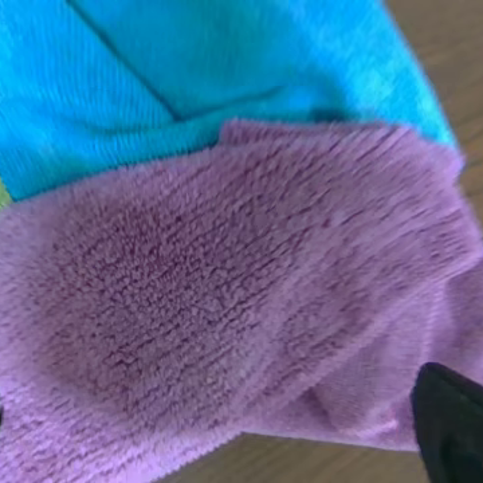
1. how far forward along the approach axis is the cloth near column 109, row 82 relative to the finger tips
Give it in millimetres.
approximately 76 mm
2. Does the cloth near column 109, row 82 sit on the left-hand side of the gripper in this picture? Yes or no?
yes
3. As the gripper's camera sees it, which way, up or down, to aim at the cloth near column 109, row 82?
up
